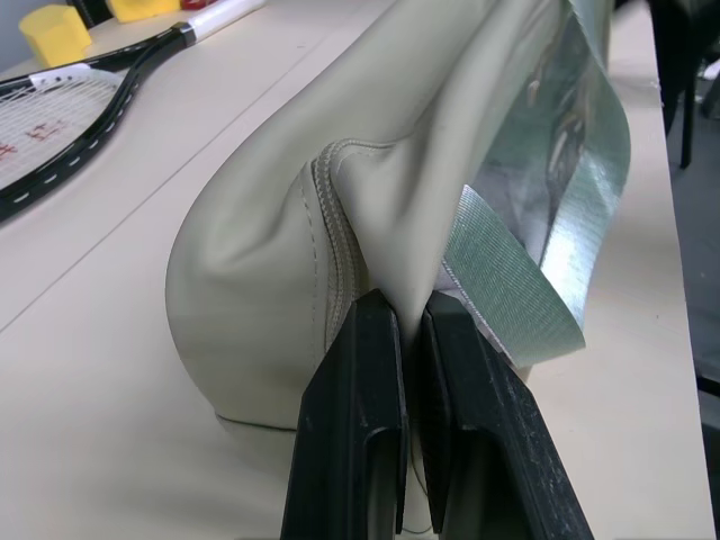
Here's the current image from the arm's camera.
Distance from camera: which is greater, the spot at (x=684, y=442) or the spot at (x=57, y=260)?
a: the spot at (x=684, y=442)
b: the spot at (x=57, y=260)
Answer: b
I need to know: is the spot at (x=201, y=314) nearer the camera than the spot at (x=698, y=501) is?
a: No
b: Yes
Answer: b
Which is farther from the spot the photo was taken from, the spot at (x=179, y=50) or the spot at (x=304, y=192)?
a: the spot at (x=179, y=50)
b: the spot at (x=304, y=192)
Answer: a
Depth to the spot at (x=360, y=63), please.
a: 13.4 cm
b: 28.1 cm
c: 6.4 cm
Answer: a
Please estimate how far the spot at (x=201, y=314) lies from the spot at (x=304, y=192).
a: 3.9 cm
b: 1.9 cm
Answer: a
